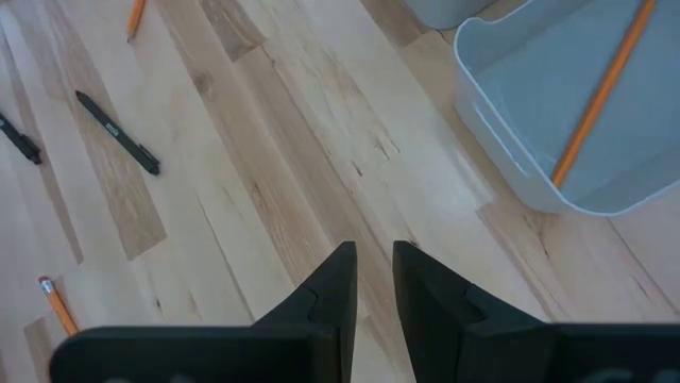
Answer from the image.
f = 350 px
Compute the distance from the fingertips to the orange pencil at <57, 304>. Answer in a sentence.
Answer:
The orange pencil at <57, 304> sits 36.8cm from the gripper's fingertips.
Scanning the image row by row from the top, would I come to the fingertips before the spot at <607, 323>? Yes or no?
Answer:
Yes.
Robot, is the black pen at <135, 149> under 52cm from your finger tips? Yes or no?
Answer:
Yes
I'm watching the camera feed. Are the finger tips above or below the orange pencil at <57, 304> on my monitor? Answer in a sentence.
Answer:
The finger tips appear above the orange pencil at <57, 304> in the photo.
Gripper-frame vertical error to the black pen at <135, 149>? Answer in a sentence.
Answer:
In the end effector's frame, the vertical correction needed to align with the black pen at <135, 149> is 2.1cm down.
